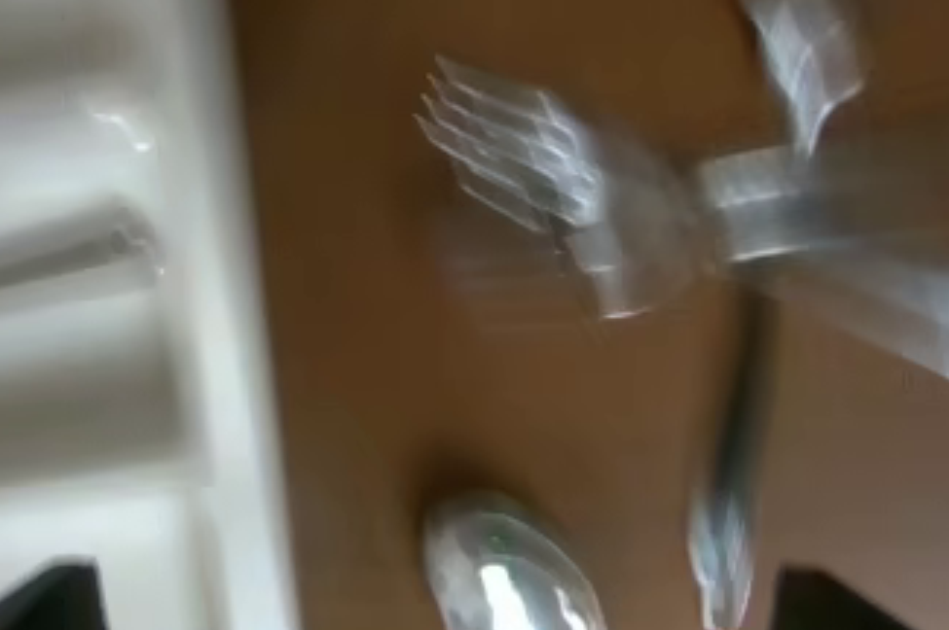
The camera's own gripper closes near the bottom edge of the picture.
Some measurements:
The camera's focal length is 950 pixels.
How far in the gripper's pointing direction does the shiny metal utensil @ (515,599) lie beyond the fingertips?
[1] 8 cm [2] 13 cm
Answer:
2
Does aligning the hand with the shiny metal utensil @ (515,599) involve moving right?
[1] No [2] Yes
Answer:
2
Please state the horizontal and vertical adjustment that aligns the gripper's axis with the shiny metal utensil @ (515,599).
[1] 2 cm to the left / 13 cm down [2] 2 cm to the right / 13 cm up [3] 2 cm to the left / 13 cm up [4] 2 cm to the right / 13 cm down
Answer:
4
